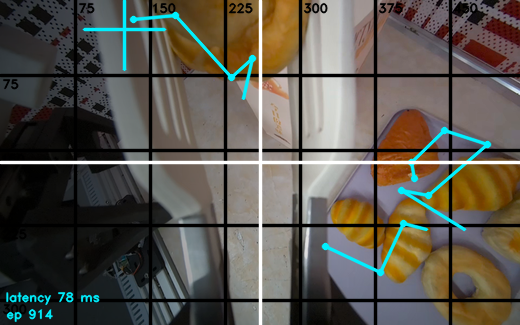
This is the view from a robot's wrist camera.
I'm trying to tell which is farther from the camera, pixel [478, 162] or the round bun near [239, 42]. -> pixel [478, 162]
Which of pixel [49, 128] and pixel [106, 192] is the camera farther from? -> pixel [106, 192]
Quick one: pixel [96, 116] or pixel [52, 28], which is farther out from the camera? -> pixel [52, 28]
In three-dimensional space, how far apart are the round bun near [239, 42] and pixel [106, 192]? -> about 61.2 centimeters
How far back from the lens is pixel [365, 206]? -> about 30.7 centimeters
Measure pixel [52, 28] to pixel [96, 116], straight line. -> about 34.9 centimeters
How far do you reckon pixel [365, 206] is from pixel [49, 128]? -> about 39.5 centimeters
